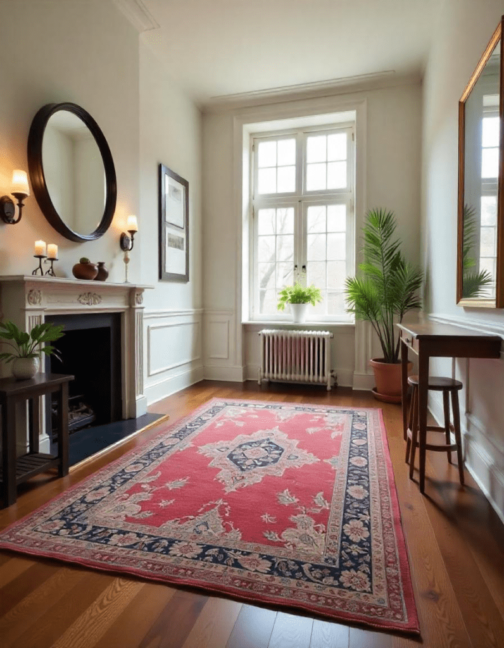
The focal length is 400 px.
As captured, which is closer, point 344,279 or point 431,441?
point 431,441

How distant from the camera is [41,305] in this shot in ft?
7.59

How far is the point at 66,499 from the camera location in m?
1.93

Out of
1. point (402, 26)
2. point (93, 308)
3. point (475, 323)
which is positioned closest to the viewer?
point (475, 323)

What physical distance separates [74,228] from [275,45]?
2563 millimetres

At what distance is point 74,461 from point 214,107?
4.19 m

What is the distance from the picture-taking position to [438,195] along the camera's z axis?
3295 millimetres

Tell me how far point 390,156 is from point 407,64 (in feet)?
2.80

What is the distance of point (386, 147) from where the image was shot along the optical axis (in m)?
4.27

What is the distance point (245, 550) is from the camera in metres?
1.53

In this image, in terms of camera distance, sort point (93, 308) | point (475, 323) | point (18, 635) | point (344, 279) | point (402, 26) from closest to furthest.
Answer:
point (18, 635)
point (475, 323)
point (93, 308)
point (402, 26)
point (344, 279)

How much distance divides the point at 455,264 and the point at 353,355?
1.93m

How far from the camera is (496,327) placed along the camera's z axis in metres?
1.88

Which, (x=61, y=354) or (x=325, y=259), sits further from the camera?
(x=325, y=259)

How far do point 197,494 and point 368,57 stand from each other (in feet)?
13.6

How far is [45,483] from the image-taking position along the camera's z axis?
6.93 ft

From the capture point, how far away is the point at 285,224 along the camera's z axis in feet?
16.0

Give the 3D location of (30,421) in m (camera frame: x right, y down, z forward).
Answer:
(-1.27, 0.56, 2.29)

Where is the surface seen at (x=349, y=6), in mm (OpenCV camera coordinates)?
(775, -2532, 3193)

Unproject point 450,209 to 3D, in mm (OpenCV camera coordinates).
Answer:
(1433, -829, 2891)

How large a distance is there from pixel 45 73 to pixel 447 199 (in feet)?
9.37

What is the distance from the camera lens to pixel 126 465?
7.66 feet

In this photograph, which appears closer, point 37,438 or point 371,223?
point 37,438
